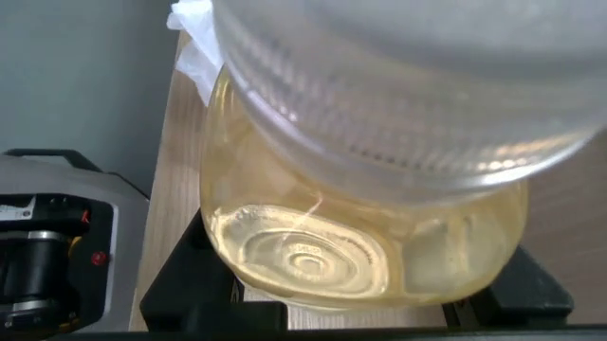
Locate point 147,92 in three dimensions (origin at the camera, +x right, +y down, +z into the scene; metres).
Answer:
(-0.593, -0.292, 1.183)

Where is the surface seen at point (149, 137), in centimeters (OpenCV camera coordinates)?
(-54.5, -11.0, 110.0)

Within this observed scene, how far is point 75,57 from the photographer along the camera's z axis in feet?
3.741

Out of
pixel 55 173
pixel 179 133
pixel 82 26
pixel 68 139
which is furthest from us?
pixel 82 26

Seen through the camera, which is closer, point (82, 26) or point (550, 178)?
point (550, 178)

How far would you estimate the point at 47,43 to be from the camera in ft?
3.692

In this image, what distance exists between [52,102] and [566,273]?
137.7 cm

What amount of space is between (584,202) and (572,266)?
0.080m

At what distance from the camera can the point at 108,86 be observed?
1.134 metres

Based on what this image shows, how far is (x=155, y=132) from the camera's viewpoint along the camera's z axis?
112.1 centimetres

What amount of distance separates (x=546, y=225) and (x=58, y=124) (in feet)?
4.218

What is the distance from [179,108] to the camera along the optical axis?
1.182 feet

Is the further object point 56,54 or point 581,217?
point 56,54

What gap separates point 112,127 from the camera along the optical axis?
1.067m

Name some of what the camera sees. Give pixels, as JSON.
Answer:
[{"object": "bottle", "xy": [360, 189]}]

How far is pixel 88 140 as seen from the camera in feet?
3.329

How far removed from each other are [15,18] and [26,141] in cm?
52.6

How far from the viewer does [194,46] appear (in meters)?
0.268
